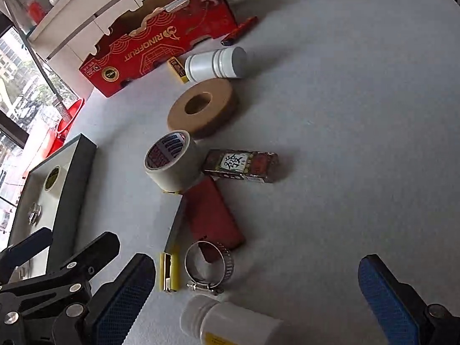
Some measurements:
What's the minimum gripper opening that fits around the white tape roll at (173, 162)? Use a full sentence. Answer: In reality, the white tape roll at (173, 162) is 4.9 cm wide.
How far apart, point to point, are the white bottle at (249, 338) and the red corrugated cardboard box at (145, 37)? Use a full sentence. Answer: The distance of the white bottle at (249, 338) from the red corrugated cardboard box at (145, 37) is about 42.1 cm.
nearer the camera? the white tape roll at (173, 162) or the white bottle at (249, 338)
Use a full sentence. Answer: From the camera's viewpoint, the closer of the white tape roll at (173, 162) and the white bottle at (249, 338) is the white bottle.
